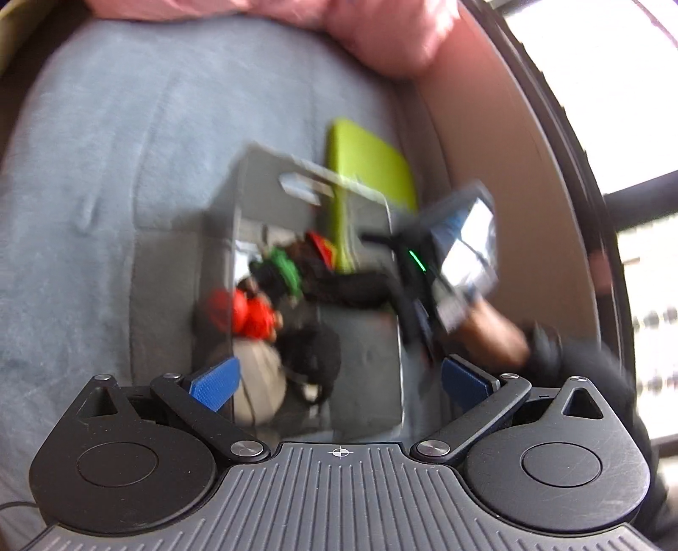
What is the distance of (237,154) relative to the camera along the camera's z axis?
0.44 m

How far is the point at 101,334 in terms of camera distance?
26.5cm

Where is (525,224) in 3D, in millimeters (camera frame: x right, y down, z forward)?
(389, -117, 577)

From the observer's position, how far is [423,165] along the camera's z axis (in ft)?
2.38

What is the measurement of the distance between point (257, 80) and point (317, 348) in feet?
1.61

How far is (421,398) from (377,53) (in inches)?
32.06

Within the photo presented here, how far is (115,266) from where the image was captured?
29.2cm

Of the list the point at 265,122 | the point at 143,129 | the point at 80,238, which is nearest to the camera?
the point at 80,238

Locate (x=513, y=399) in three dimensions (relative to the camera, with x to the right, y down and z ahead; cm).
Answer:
(5.1, 3.5, 7.9)

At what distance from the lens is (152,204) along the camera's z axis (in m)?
0.34

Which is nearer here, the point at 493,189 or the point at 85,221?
the point at 85,221

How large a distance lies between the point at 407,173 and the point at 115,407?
705mm

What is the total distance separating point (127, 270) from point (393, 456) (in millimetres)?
352

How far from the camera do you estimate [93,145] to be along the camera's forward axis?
0.28 m

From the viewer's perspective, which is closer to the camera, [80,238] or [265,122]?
[80,238]

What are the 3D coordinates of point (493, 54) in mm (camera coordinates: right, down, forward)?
(400, -586, 595)

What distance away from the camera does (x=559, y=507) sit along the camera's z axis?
0.04m

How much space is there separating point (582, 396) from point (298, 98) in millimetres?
642

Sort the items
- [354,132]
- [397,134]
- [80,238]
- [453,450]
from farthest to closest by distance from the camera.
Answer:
1. [397,134]
2. [354,132]
3. [80,238]
4. [453,450]

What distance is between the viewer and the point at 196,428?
0.07 metres

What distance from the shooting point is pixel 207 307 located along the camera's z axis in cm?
31.4

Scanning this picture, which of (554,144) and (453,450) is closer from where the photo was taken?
(453,450)

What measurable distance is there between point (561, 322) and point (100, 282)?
74.4cm
